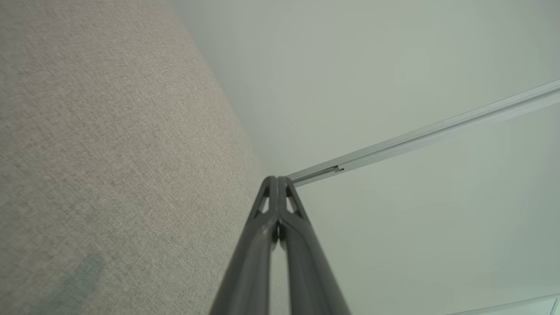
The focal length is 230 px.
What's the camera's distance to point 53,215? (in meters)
0.126m
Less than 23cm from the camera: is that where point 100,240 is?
yes
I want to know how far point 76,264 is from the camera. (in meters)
0.128m
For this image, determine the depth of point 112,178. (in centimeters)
16.2cm
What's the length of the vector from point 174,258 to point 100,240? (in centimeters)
6.0cm
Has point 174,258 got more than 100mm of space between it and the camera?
yes
